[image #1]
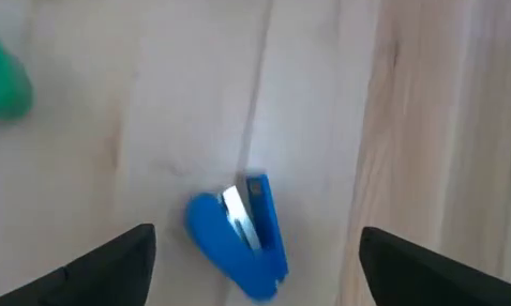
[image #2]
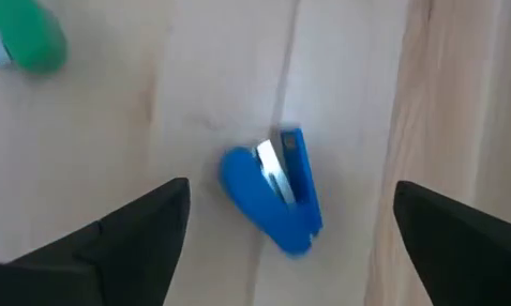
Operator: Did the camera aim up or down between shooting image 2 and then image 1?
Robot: Up.
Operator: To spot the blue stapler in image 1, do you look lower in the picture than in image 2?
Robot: Yes.
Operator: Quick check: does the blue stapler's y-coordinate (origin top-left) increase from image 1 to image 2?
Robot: No.
